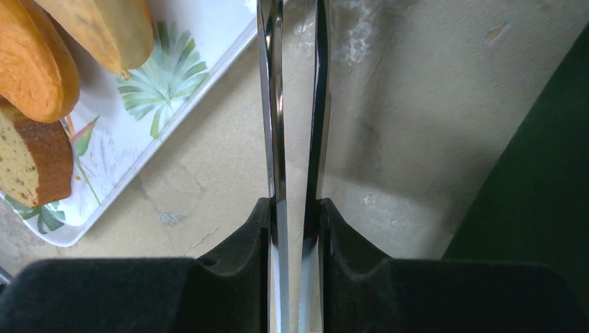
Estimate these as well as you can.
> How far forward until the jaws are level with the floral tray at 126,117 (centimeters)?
6.7 centimeters
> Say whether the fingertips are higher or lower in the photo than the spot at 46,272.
Higher
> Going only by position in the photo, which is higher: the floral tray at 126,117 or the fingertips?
The floral tray at 126,117
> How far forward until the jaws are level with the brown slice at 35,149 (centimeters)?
5.9 centimeters
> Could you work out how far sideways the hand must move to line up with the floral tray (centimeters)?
11.2 centimeters to the left
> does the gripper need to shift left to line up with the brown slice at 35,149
Yes
